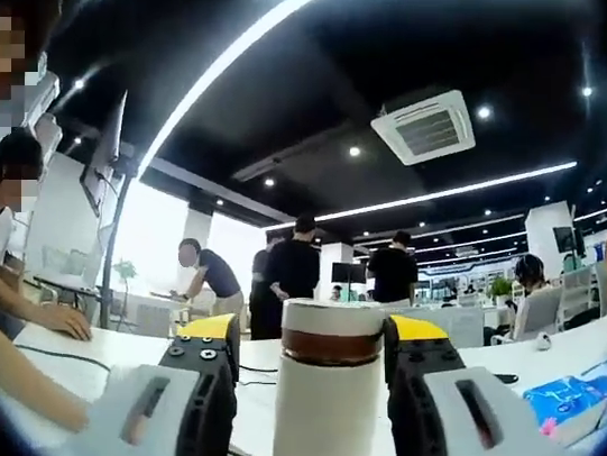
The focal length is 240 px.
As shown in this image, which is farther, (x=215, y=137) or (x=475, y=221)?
(x=475, y=221)

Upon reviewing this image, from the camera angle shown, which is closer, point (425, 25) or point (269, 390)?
point (269, 390)

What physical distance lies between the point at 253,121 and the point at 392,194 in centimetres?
270.9

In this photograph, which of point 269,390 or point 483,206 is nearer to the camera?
point 269,390

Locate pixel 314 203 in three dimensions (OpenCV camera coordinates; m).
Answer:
(0.221, -0.474, 4.637)

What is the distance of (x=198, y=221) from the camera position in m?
4.67

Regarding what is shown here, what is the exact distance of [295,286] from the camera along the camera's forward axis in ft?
6.92

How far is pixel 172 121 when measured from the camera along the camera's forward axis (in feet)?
6.77

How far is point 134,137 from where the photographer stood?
8.978 feet

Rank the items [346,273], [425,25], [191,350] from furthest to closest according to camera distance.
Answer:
[346,273] > [425,25] > [191,350]

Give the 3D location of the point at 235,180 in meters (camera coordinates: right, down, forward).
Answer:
(-1.213, -0.834, 4.013)

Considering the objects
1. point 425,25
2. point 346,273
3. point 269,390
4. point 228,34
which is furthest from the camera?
point 346,273

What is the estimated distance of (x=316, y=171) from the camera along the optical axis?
11.776 feet

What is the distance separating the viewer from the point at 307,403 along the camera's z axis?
0.313ft

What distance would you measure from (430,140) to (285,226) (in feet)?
13.21

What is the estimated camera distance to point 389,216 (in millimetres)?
4915

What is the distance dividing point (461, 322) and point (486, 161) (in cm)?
302.5

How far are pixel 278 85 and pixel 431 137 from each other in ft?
5.64

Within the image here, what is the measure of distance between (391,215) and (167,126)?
4442mm

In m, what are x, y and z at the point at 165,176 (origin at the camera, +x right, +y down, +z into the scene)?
(-2.683, -0.949, 3.958)

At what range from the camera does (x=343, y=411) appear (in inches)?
3.64

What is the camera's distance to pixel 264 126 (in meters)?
2.71

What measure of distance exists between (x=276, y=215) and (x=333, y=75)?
3437 millimetres
